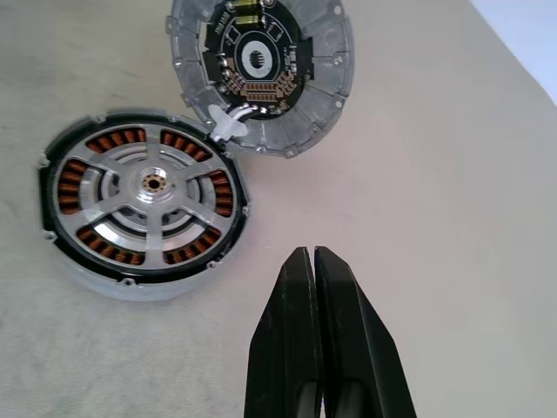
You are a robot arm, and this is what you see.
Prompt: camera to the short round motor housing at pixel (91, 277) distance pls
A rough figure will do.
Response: The camera's distance to the short round motor housing at pixel (91, 277) comes out to 125 millimetres.

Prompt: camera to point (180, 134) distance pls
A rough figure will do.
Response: The camera's distance to point (180, 134) comes out to 171 millimetres.

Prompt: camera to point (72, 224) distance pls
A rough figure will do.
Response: The camera's distance to point (72, 224) comes out to 130 millimetres.

